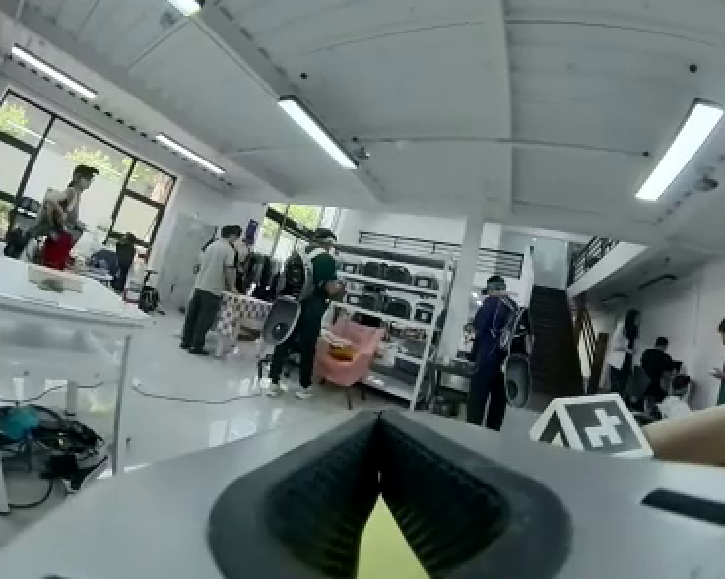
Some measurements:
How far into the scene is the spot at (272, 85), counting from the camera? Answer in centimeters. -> 212.2
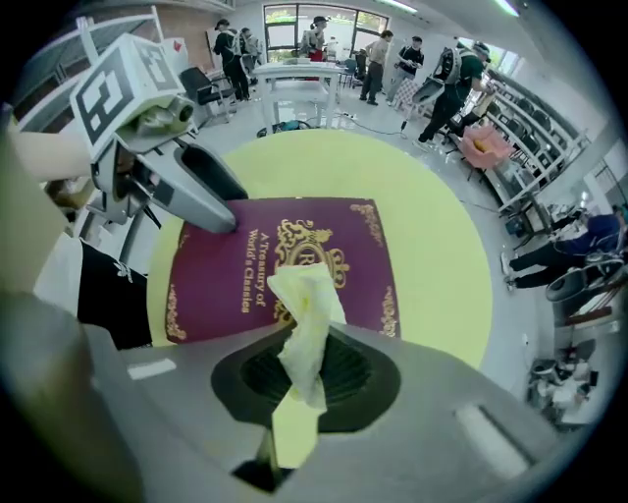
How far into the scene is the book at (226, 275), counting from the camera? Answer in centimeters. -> 12.3
